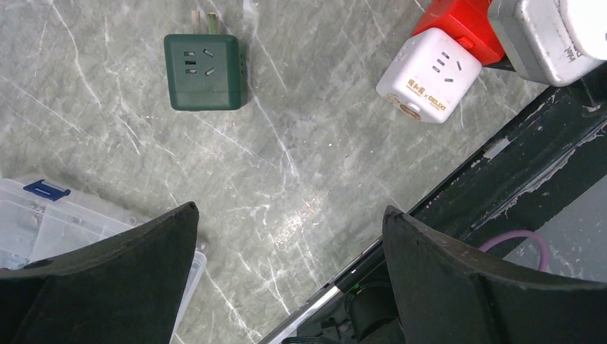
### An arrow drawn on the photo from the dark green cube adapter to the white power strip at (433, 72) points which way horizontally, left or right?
right

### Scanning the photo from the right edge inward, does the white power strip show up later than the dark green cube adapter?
no

